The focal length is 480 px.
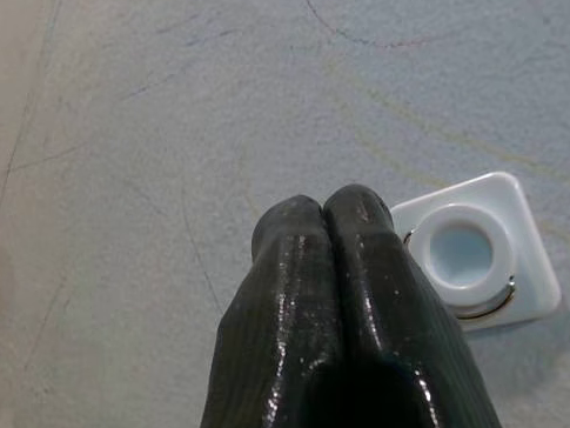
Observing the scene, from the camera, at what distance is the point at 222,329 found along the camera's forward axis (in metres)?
0.067

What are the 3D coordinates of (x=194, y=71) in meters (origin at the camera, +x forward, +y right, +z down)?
(0.213, -0.041, -0.065)

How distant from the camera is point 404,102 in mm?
157

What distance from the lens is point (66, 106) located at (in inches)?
10.44

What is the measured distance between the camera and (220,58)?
0.205 metres

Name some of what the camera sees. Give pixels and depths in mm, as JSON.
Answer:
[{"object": "hook", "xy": [465, 251], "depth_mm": 134}]

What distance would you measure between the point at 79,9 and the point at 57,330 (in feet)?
0.593

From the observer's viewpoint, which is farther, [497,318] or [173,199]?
[173,199]

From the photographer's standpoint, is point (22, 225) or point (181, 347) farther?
point (22, 225)

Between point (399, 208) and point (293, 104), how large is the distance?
0.062m

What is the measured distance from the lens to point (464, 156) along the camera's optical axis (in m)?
0.144

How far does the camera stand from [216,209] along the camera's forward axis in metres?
0.194

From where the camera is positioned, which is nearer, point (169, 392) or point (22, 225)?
point (169, 392)

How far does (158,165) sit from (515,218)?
15.1 centimetres

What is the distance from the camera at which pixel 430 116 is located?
0.152m

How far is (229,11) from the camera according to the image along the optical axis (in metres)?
0.206

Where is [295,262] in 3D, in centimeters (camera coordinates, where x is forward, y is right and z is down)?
(6.9, 0.2, 0.7)

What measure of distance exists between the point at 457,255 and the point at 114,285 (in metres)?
0.155
